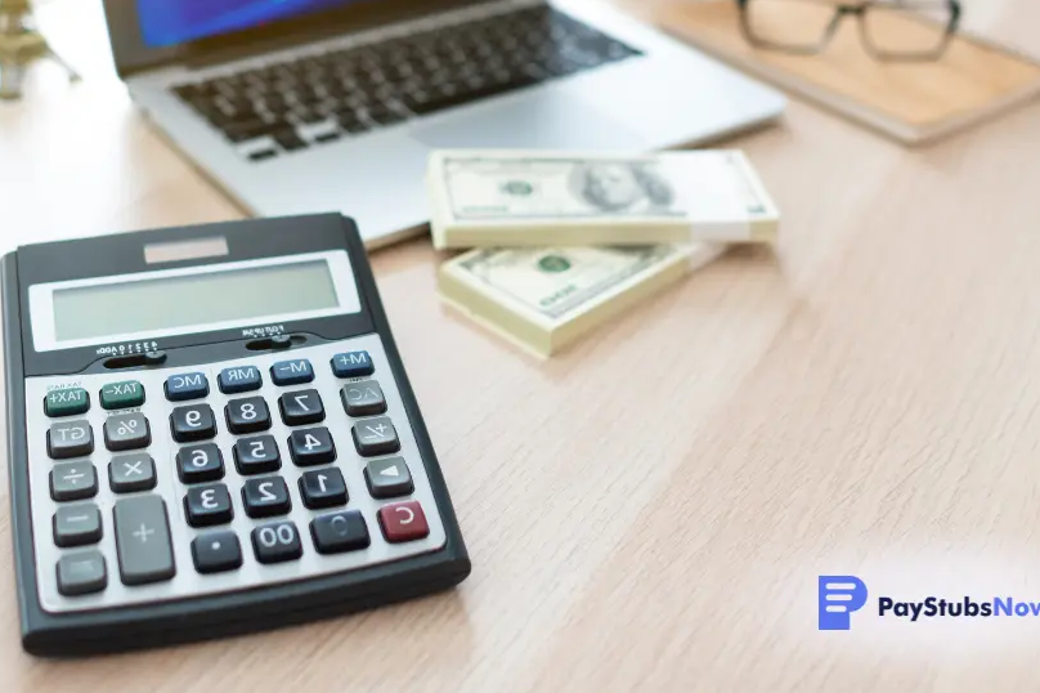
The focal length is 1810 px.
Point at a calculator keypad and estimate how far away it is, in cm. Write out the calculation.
Position in the image: (213, 497)
Edge pixels: (35, 501), (417, 451)
Size in the image = sqrt((417 - 35)**2 + (501 - 451)**2) = 385 px
Physical size ~ 13.3 cm
Distance = focal length * physical size / size in the image = 1810 * 13.3 / 385 = 62.5 cm
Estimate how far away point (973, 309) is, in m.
0.78
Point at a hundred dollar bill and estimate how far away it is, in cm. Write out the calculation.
Position in the image: (596, 199)
Edge pixels: (431, 199), (771, 199)
Size in the image = 771 - 431 = 340 px
Physical size ~ 15.0 cm
Distance = focal length * physical size / size in the image = 1810 * 15.0 / 340 = 79.9 cm
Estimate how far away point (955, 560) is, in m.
0.65
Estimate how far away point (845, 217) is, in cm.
84.5
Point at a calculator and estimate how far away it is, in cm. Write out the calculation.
Position in the image: (210, 436)
Edge pixels: (5, 339), (469, 563)
Size in the image = sqrt((469 - 5)**2 + (563 - 339)**2) = 515 px
Physical size ~ 18.1 cm
Distance = focal length * physical size / size in the image = 1810 * 18.1 / 515 = 63.6 cm
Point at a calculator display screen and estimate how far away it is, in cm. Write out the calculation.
Position in the image: (191, 302)
Edge pixels: (54, 317), (335, 286)
Size in the image = sqrt((335 - 54)**2 + (317 - 286)**2) = 283 px
Physical size ~ 10.9 cm
Distance = focal length * physical size / size in the image = 1810 * 10.9 / 283 = 69.7 cm
